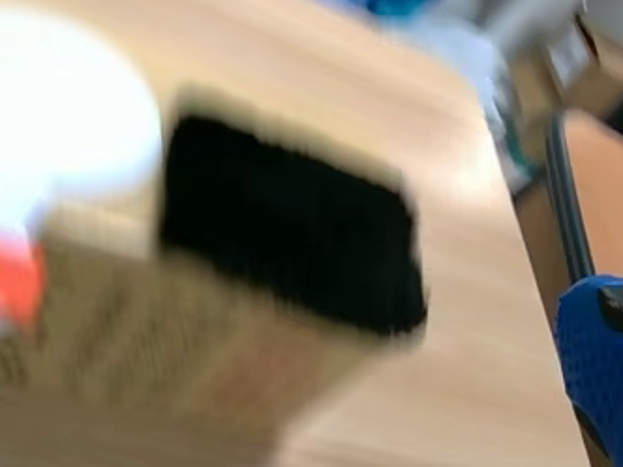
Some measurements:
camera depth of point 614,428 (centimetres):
9.7
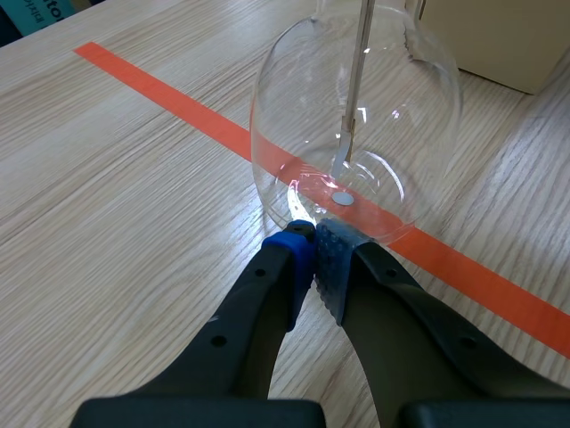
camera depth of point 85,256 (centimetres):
18.7
